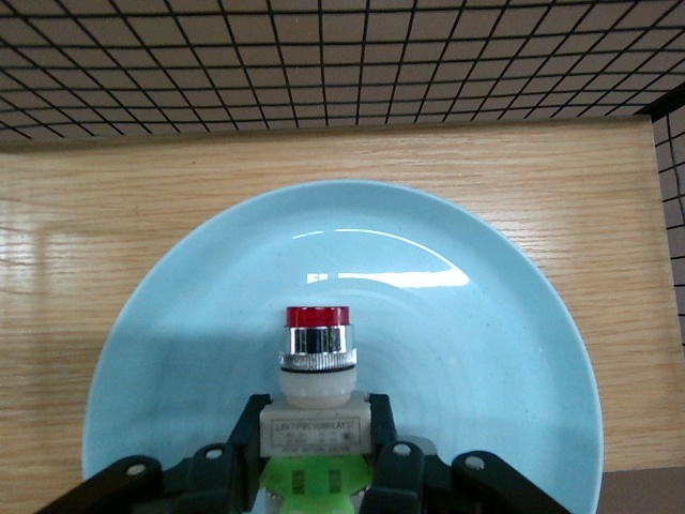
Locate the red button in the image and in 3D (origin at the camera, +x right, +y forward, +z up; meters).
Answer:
(318,347), at (-0.009, 0.143, -0.029)

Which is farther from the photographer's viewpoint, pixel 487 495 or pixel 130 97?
pixel 130 97

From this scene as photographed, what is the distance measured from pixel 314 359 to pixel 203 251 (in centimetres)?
6.1

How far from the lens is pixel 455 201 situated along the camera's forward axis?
0.180 meters

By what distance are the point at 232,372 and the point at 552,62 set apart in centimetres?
37.6

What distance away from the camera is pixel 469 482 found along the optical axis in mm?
102

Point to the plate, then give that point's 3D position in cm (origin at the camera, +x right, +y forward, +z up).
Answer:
(482, 322), at (5.5, 16.7, -2.5)

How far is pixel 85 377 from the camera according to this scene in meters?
0.167

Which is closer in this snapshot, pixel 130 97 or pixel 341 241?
pixel 341 241

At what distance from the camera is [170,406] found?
160 millimetres

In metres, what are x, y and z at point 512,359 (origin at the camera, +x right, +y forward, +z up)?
(0.067, 0.166, -0.039)

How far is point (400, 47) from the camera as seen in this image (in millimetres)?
359

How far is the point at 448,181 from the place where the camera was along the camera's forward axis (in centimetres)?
18.1

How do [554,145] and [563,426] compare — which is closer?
[563,426]

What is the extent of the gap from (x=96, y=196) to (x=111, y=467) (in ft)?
0.373

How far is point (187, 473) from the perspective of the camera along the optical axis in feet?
0.377

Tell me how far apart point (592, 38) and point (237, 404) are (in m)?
0.415

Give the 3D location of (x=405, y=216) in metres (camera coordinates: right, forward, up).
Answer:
(0.024, 0.167, 0.018)

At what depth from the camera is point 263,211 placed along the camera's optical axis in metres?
0.162
